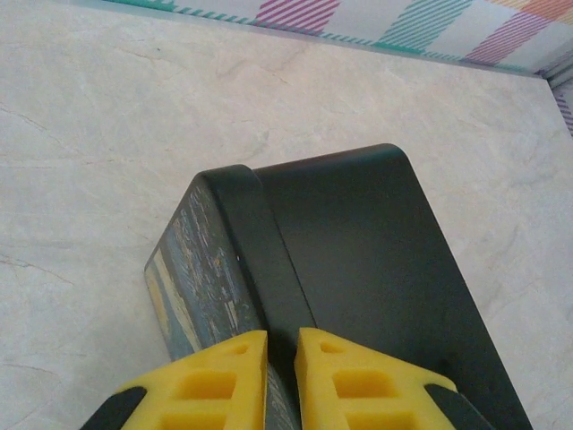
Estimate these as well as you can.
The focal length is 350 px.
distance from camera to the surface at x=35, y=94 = 26 cm
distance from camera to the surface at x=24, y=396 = 20 cm
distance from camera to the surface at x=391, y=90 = 43 cm
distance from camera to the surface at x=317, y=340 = 8 cm
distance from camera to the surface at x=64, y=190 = 25 cm
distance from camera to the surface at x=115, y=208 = 26 cm
